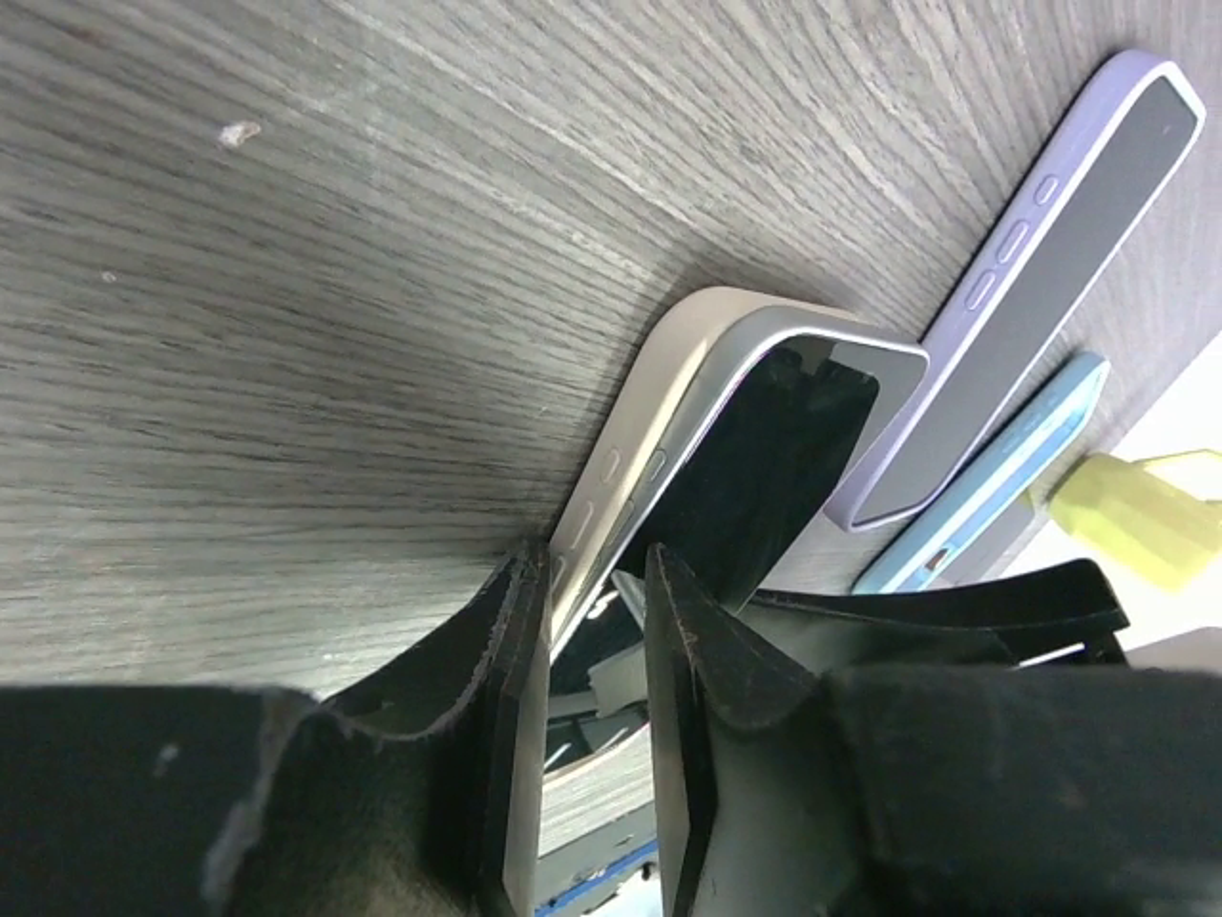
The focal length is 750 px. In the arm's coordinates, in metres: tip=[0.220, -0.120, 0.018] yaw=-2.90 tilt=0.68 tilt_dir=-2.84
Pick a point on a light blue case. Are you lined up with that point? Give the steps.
Light blue case: at (1054, 419)
Going straight down, the gripper lands at: (596, 554)
Offset right in the image ≈ 0.285 m
Offset up in the image ≈ -0.135 m, ignoring height (the point only appears above the landing spot because of the viewpoint)
Image right, in the arm's axes = (cos(yaw), sin(yaw)) = (cos(-2.90), sin(-2.90)) = (-0.971, -0.239)
Image up, in the arm's axes = (-sin(yaw), cos(yaw)) = (0.239, -0.971)
Move = offset right · image right + offset up · image up = 0.285 · (-0.971, -0.239) + (-0.135) · (0.239, -0.971) = (-0.309, 0.063) m
Target = tip + move = (0.220, -0.120) + (-0.309, 0.063) = (-0.089, -0.057) m
Distance to move = √((-0.309)² + 0.063²) = 0.315 m
Lined up (within 0.02 m)? 0.315 ≥ 0.02, so no
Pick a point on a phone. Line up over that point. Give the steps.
Phone: at (1131, 128)
Going straight down, the gripper lands at: (596, 554)
Offset right in the image ≈ 0.166 m
Offset up in the image ≈ 0.043 m
Image right, in the arm's axes = (cos(yaw), sin(yaw)) = (cos(-2.90), sin(-2.90)) = (-0.971, -0.239)
Image up, in the arm's axes = (-sin(yaw), cos(yaw)) = (0.239, -0.971)
Move = offset right · image right + offset up · image up = 0.166 · (-0.971, -0.239) + 0.043 · (0.239, -0.971) = (-0.151, -0.081) m
Target = tip + move = (0.220, -0.120) + (-0.151, -0.081) = (0.069, -0.201) m
Distance to move = √((-0.151)² + (-0.081)²) = 0.171 m
Lined up before moving (within 0.02 m)? 0.171 ≥ 0.02, so no
